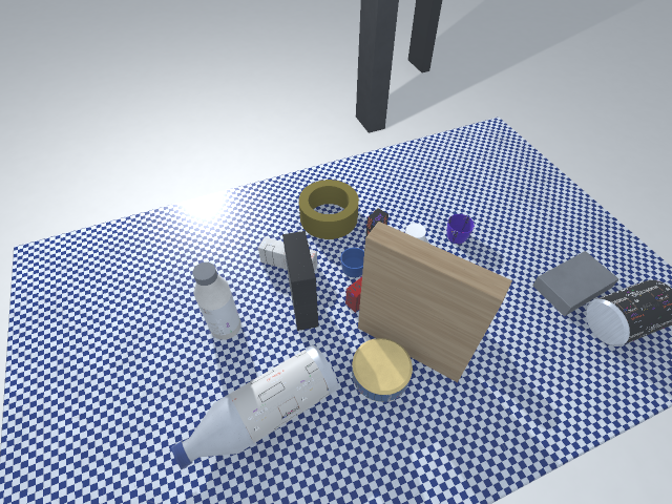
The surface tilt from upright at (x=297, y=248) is 90°.
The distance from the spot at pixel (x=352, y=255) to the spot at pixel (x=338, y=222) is 6.5 centimeters.
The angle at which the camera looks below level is 51°.
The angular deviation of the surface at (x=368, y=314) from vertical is 0°.
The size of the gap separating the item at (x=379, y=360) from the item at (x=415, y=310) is 0.5 centimeters.
